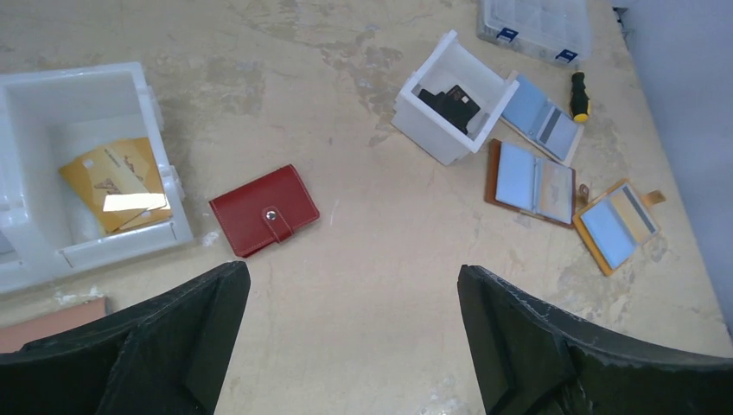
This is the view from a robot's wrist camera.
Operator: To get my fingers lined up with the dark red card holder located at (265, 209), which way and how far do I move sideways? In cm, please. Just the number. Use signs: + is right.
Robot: -11.1
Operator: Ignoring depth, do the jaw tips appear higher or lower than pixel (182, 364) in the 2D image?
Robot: higher
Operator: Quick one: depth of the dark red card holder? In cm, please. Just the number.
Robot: 41.9
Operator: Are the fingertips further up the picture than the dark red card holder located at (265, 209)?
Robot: no
